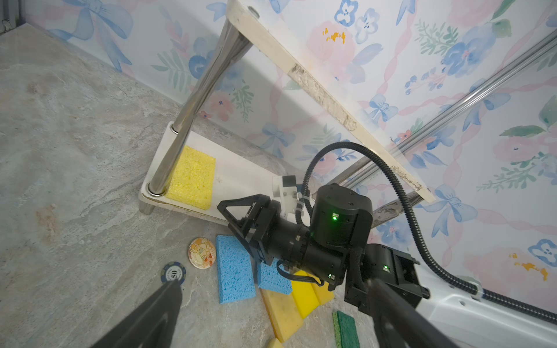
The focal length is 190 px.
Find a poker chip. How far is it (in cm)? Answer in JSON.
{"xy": [173, 272], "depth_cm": 33.4}
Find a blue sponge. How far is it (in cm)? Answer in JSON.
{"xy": [236, 286], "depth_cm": 38.1}
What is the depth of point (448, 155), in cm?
75.8
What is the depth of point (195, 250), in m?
0.37
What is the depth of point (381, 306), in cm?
8.2
